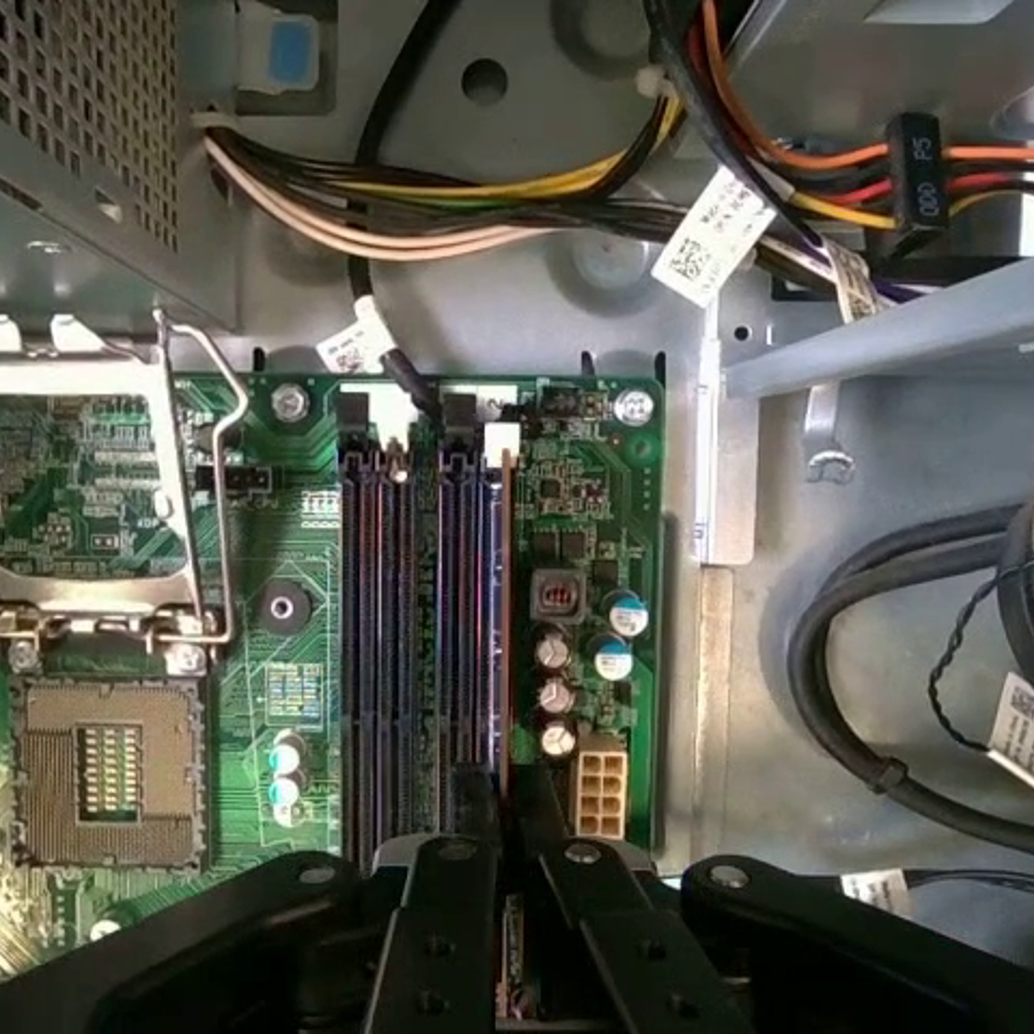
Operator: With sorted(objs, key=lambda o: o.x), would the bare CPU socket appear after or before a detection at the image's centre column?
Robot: Before.
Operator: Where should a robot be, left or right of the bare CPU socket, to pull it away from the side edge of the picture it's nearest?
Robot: Right.
